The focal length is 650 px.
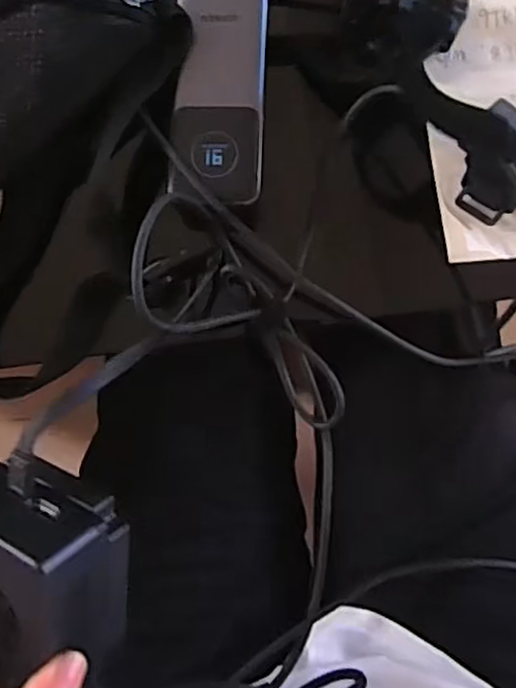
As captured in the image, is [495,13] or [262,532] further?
[262,532]

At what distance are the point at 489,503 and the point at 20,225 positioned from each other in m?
0.347

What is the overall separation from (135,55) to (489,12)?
0.751ft

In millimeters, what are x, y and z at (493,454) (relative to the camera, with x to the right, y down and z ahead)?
(147, 67, 446)

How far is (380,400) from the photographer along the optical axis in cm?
44.5

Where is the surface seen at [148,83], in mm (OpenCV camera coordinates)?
(-64, -153, 355)

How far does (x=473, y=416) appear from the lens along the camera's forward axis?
0.439 metres

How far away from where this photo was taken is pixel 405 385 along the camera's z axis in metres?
0.442

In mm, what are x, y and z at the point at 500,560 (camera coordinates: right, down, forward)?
(144, 127, 432)

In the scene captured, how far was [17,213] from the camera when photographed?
39.9 cm

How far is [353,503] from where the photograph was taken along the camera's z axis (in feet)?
1.469

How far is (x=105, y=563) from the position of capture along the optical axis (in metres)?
0.274

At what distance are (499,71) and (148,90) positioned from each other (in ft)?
0.728

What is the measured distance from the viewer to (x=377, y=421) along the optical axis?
447 mm

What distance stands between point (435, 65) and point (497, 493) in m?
0.274

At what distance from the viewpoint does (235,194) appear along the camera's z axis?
36.5 cm

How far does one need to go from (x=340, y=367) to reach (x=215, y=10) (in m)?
0.242

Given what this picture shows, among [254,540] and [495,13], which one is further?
[254,540]

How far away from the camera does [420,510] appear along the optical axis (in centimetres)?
43.7

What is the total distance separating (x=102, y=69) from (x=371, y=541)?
33.6 centimetres
